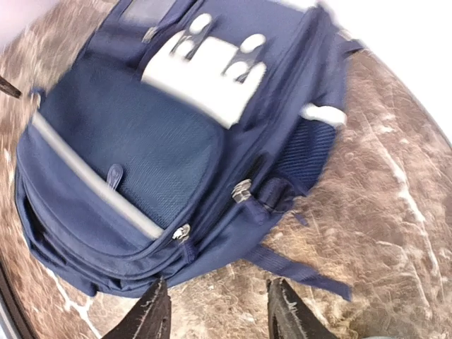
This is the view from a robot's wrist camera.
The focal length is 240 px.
In the photo, the loose strap at x=296, y=268 is found to the right of the gripper.
Laterally, the bag at x=140, y=155 lies away from the gripper tips by 0.066 m to the left.
Looking down the gripper's axis, the fingertips are behind the bag at x=140, y=155 by 0.117 m.
Aligning the fingers with the bag at x=140, y=155, as seen in the wrist camera, takes a vertical move of 0.014 m up.
